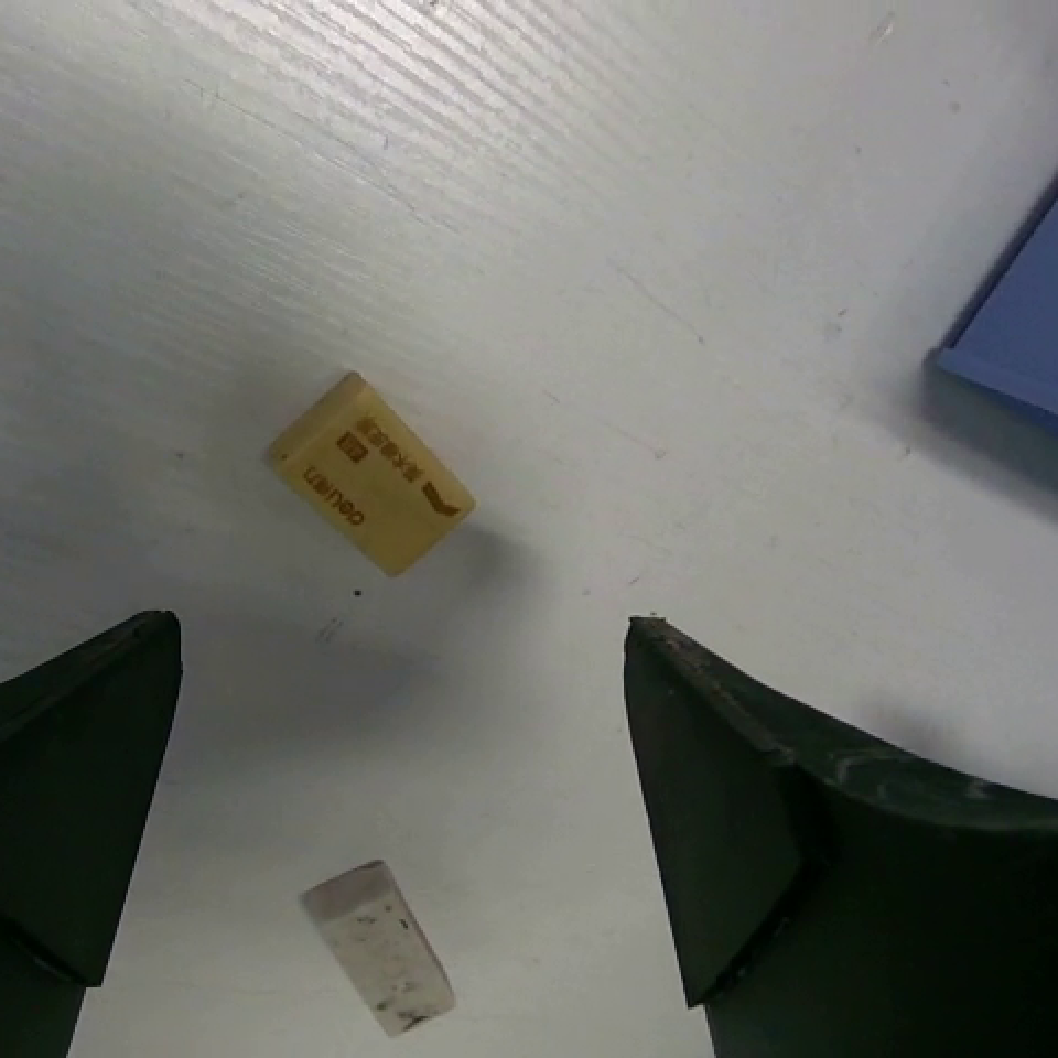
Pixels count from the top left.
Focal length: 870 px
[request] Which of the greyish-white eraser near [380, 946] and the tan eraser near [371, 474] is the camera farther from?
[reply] The greyish-white eraser.
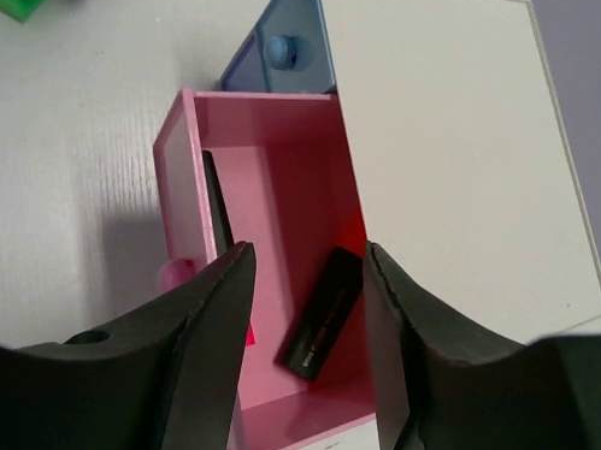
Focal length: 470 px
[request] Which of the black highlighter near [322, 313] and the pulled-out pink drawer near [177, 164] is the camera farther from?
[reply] The black highlighter.
